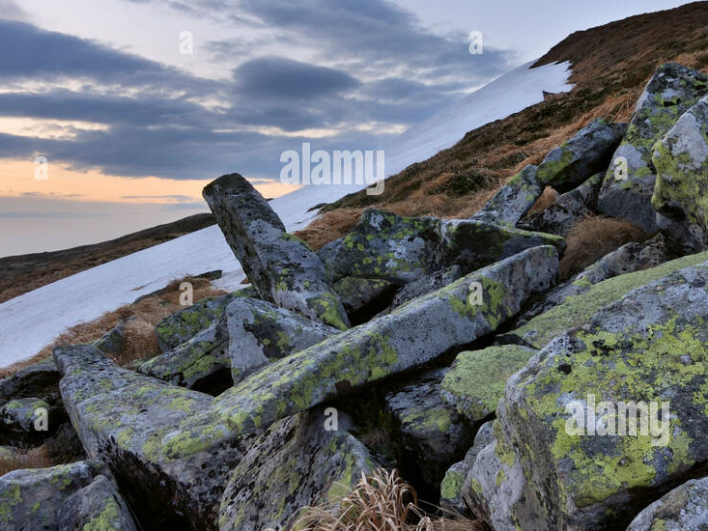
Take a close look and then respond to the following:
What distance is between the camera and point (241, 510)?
6394 mm

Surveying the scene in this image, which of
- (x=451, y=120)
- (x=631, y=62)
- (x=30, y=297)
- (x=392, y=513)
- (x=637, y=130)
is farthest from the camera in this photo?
(x=451, y=120)

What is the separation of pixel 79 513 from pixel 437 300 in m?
4.41

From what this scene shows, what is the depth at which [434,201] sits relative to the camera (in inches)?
1112

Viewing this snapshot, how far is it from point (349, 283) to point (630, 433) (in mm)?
8542

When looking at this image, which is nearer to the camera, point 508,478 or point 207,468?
point 508,478

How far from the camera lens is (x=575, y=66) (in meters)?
68.2

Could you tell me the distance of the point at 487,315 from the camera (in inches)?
304

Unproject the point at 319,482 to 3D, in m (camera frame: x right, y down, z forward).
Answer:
(-0.29, 1.77, 5.79)

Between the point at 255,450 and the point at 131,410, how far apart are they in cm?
254

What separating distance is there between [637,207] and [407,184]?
28671 mm

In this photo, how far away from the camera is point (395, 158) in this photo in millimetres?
58088

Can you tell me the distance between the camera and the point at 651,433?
3.90m

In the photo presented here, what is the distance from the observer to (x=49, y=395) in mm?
12862

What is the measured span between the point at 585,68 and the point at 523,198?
5727 centimetres

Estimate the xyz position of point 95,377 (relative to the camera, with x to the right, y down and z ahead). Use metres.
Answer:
(-4.06, 1.73, 10.79)

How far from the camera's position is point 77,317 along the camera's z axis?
98.8 feet

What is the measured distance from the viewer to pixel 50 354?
22.9 meters

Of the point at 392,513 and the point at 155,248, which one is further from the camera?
the point at 155,248

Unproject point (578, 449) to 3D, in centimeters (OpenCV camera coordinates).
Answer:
(122, 100, 389)

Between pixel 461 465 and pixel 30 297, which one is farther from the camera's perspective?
pixel 30 297

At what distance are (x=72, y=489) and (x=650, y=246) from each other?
776cm

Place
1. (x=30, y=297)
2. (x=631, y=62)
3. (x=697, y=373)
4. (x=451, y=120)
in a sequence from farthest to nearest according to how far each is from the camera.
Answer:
1. (x=451, y=120)
2. (x=631, y=62)
3. (x=30, y=297)
4. (x=697, y=373)
